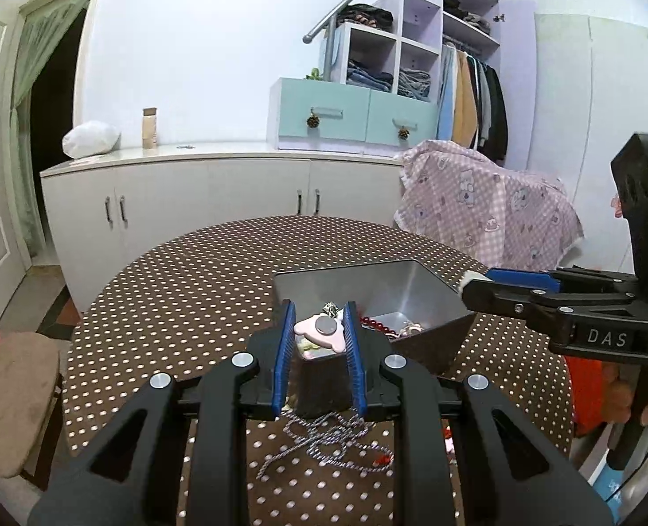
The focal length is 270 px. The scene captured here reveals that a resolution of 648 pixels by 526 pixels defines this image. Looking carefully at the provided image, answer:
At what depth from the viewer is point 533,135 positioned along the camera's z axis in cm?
102.4

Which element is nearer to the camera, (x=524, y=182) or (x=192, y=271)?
(x=192, y=271)

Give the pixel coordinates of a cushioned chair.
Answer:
(8,402)

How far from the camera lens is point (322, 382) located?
0.490ft

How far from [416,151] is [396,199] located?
224mm

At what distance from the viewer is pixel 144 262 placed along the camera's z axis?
0.310 m

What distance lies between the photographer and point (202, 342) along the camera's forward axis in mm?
218

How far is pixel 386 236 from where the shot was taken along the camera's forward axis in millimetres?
468

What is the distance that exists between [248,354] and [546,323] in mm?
125

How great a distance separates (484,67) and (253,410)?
5.378 feet

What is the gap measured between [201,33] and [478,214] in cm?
146.8

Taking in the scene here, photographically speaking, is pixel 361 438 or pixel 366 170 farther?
pixel 366 170

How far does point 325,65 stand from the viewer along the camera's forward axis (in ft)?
2.960

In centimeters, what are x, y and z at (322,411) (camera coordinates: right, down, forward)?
(-0.1, 10.3, 16.9)

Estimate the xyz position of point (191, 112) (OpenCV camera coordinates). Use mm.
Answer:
(-648, -725, 1074)

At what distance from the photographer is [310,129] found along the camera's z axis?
96.8 cm

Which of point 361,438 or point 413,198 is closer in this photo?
point 361,438

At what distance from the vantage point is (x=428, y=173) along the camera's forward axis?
3.339ft

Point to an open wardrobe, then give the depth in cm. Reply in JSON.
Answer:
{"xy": [473, 97], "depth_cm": 98.2}
